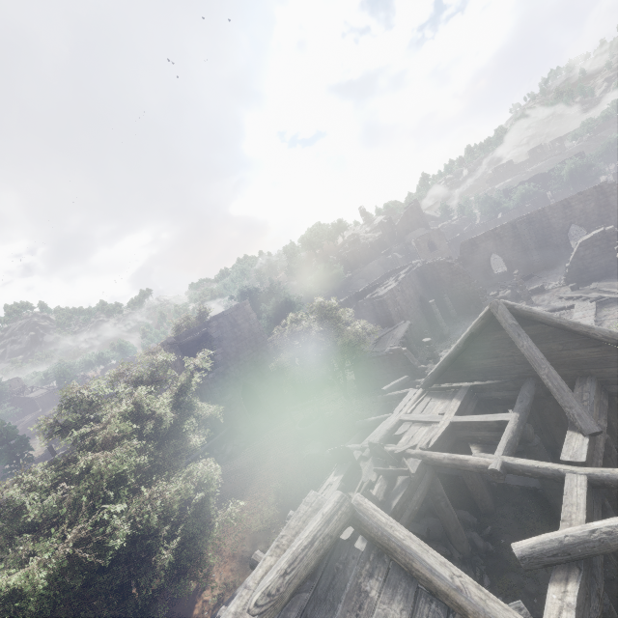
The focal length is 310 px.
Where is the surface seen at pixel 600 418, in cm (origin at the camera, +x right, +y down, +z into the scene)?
(824, 310, 875)

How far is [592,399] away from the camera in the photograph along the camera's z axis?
9.03 meters

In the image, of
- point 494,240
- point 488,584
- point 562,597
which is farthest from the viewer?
point 494,240

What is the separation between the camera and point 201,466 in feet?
30.3

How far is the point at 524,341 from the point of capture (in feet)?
31.8

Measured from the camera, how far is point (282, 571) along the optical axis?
4.14 meters

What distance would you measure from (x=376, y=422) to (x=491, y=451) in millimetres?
4829

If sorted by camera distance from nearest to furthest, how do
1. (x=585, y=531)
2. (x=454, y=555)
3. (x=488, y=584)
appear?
(x=585, y=531) → (x=488, y=584) → (x=454, y=555)

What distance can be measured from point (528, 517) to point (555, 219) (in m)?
36.3

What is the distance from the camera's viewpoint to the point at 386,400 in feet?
53.0

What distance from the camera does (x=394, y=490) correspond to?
9.06 m

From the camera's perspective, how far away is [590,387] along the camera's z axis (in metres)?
9.52

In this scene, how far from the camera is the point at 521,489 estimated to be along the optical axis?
11.9m

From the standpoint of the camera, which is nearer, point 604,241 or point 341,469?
point 341,469

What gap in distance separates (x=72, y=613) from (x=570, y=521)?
11.6 meters

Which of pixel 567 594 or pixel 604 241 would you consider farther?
pixel 604 241

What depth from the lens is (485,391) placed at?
12.5 m

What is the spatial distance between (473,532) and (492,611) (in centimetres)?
851

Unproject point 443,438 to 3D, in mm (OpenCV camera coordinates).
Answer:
(4683, 4515, 10742)

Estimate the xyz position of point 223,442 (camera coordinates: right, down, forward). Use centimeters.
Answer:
(-640, 1002, 2314)

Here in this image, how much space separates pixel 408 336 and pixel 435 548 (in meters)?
17.4

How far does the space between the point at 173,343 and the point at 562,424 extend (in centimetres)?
2472

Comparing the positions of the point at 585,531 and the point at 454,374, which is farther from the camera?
the point at 454,374
